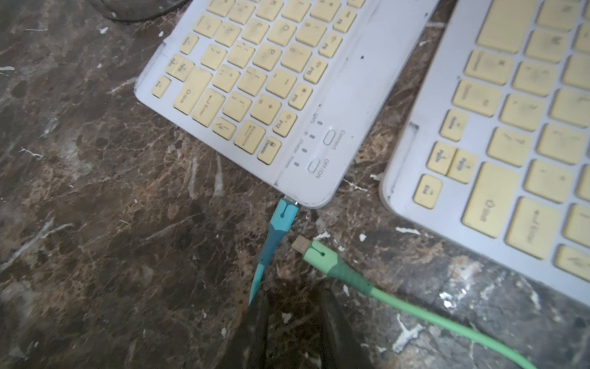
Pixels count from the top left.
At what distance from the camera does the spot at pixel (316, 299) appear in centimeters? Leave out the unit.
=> 9.9
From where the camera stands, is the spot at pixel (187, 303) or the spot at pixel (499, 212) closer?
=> spot at pixel (499, 212)
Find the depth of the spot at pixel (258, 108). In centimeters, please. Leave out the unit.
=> 11.9
